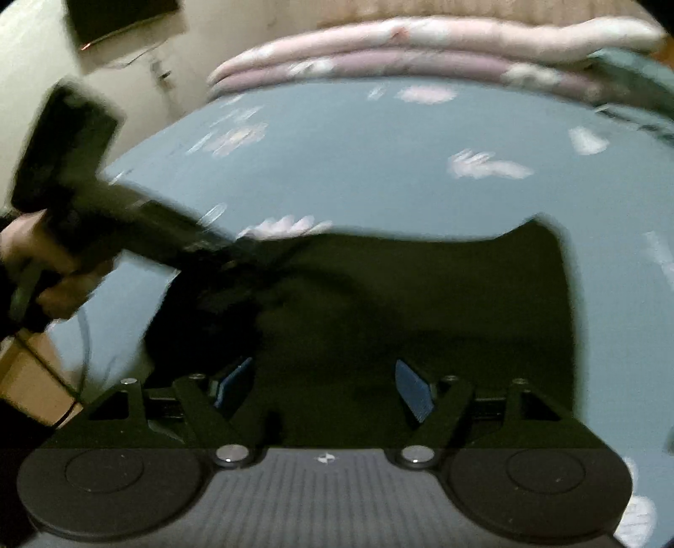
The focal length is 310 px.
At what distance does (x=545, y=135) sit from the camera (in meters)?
0.406

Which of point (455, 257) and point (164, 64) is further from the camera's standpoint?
point (164, 64)

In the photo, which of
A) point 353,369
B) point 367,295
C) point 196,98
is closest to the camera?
point 353,369

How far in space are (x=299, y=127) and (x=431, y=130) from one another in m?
0.275

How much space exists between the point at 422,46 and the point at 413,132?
57.5 cm

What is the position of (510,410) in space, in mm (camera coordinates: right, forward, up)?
(49, 70, -32)

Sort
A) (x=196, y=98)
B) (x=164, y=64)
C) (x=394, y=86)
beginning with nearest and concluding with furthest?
(x=394, y=86) → (x=164, y=64) → (x=196, y=98)

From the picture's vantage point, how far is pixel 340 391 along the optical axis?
172 millimetres

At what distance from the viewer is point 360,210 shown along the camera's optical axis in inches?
13.57

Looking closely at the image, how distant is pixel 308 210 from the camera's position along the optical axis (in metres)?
0.366

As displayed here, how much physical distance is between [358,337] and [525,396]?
124mm

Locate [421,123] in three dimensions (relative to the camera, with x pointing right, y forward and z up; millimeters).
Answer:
(171, 493, 303)

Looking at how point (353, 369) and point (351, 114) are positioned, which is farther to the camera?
point (351, 114)

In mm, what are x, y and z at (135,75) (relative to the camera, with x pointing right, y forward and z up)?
(-1154, 1296, 1299)

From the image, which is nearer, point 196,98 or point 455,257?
point 455,257

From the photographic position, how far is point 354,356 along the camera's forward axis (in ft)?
0.611

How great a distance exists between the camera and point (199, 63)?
1613 mm

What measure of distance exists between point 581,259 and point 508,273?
0.378ft

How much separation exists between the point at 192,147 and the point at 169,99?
137.6cm

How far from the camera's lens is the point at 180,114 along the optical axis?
1.649 m

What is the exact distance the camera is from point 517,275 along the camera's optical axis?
0.211 m

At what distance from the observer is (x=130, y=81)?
1287 mm

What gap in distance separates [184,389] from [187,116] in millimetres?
1405
